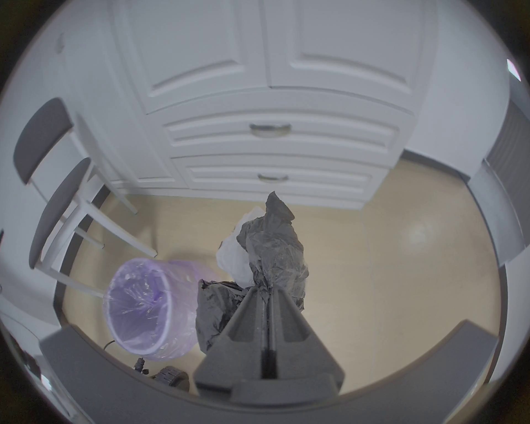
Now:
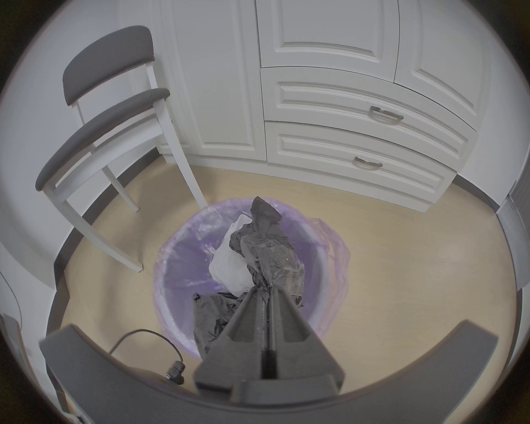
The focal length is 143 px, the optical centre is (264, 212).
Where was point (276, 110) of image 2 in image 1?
[173, 148]
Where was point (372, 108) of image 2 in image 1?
[251, 126]
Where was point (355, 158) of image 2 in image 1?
[259, 175]
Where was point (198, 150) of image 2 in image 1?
[136, 184]
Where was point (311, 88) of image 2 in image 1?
[190, 123]
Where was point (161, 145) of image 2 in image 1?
[110, 182]
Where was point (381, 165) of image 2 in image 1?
[287, 177]
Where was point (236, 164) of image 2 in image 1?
[168, 191]
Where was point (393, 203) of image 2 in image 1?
[319, 205]
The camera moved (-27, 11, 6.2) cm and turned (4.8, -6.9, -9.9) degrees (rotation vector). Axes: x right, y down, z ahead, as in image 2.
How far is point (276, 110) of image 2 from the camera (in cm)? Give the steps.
In image 1: (173, 148)
Lens distortion: too large to triangulate
Depth by eye ≈ 42.8 cm
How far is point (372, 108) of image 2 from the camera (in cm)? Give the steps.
In image 1: (251, 126)
Lens distortion: too large to triangulate
Depth by eye ≈ 30.3 cm
